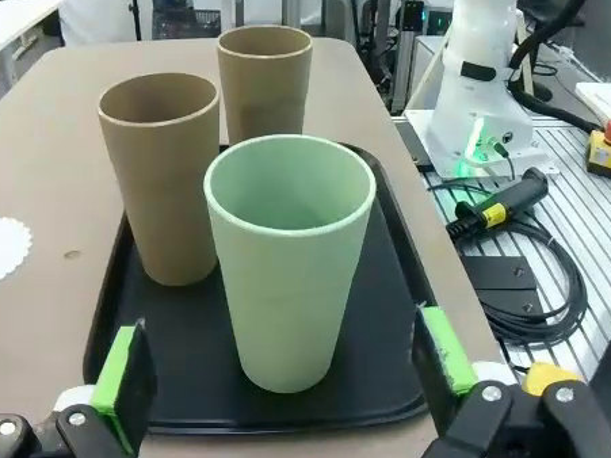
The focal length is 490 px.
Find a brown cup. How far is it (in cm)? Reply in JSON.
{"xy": [163, 161], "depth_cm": 31.2}
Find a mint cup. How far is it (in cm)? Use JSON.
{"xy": [289, 198], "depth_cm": 30.0}
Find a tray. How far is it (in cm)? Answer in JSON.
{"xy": [370, 388], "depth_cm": 31.5}
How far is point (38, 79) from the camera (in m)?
0.748
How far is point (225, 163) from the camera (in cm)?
26.7
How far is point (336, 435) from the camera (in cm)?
28.5
